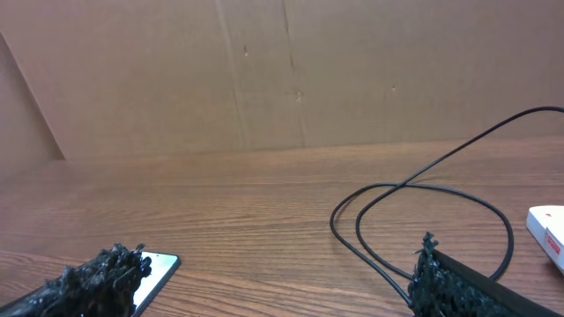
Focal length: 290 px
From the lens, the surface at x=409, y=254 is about 324 mm away.
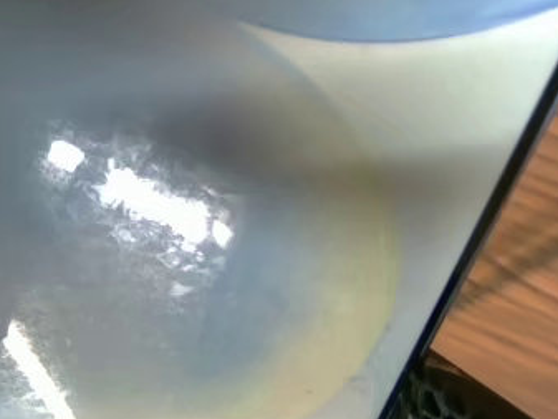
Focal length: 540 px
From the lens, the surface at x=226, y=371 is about 83 mm away.
